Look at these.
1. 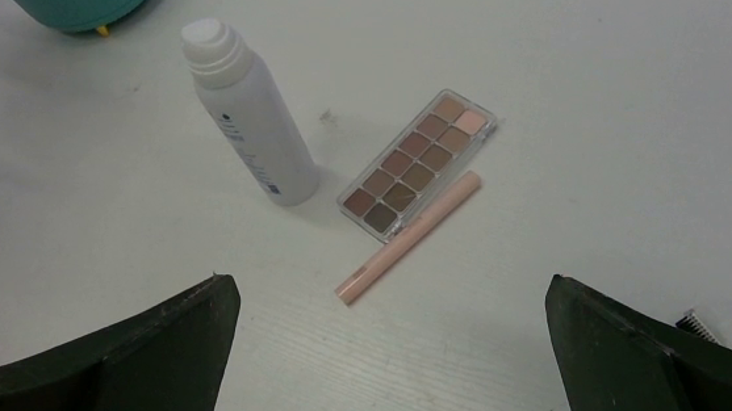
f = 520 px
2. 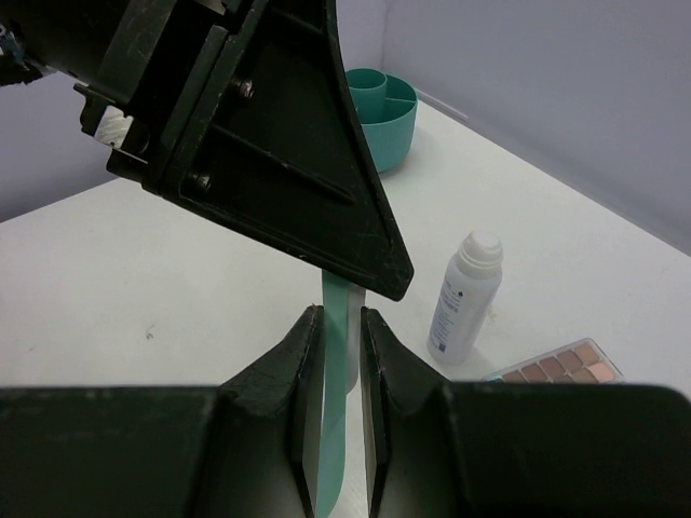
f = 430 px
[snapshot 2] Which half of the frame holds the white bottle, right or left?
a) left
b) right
b
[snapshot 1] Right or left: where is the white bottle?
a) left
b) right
a
